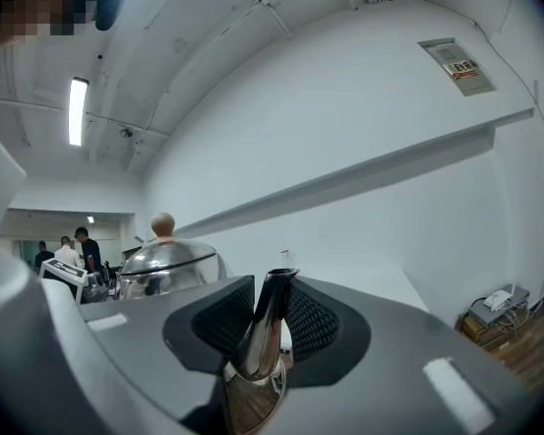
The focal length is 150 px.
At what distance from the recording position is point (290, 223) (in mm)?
1116

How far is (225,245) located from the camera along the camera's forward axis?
4.884 feet

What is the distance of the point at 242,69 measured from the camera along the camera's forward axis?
3.683 feet

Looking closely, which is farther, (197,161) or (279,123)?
(197,161)

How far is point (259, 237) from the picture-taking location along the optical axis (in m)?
1.268

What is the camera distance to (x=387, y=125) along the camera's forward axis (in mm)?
609

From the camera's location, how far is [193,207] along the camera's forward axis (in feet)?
5.003

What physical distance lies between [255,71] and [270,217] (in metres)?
1.411

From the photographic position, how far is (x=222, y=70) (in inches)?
45.92

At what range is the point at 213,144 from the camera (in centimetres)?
132.2

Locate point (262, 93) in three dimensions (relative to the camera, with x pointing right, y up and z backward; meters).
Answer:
(-0.086, 1.036, -1.013)

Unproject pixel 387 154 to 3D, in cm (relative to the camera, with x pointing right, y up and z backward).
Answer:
(63.1, 33.7, -64.6)

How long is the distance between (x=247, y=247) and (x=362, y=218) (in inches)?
38.10

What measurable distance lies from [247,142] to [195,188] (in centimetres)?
80.5

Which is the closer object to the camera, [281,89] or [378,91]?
[378,91]

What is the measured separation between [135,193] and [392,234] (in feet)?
13.910

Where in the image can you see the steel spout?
(264, 334)
